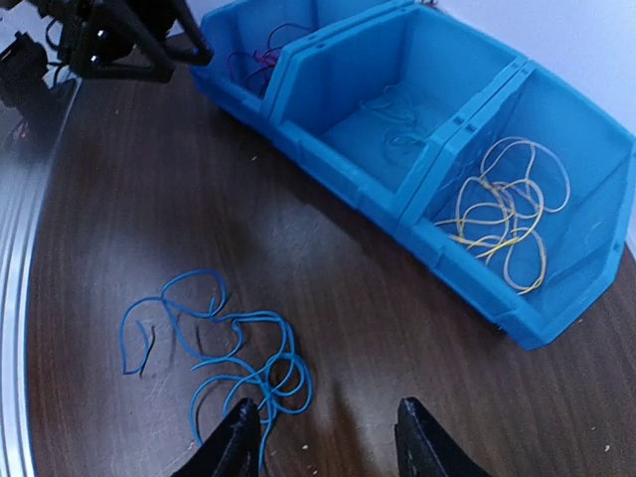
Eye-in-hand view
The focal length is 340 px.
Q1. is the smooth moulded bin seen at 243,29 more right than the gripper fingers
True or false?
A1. False

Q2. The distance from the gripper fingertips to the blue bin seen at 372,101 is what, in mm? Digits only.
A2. 376

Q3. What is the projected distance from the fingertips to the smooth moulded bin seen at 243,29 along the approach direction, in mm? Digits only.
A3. 363

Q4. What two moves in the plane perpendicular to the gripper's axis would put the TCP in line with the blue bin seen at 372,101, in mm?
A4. 58 to the right / 82 up

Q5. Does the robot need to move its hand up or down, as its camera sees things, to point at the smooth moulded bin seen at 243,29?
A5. up

